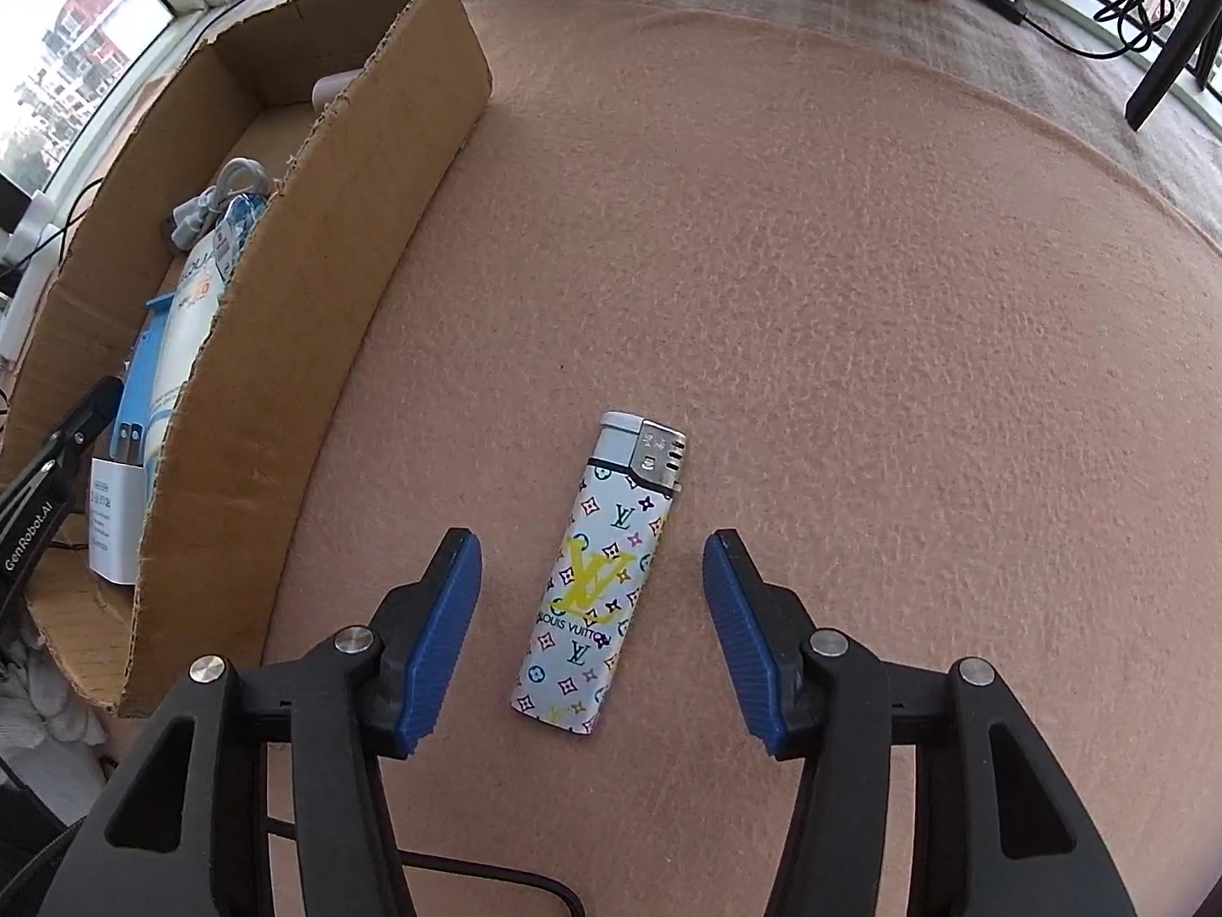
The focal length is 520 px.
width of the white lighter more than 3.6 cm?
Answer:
no
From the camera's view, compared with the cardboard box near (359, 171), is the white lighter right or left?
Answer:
right
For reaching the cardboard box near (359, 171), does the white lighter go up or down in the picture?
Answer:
up
